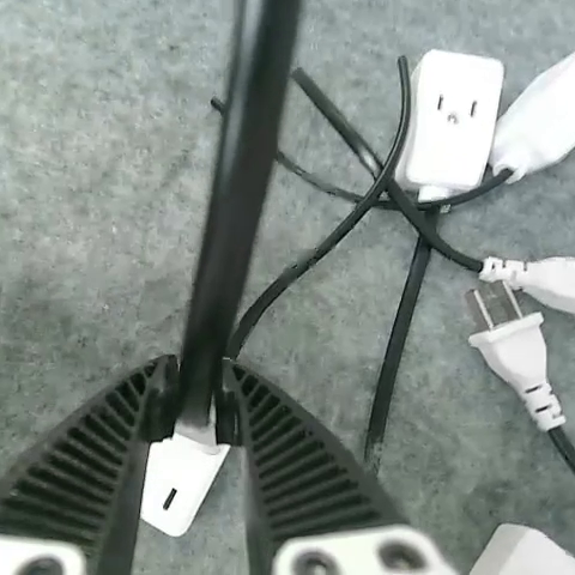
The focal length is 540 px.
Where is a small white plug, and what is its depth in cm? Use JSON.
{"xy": [509, 340], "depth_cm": 19.0}
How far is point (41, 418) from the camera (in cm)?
19.2
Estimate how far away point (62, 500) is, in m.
0.084
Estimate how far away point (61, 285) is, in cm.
20.4
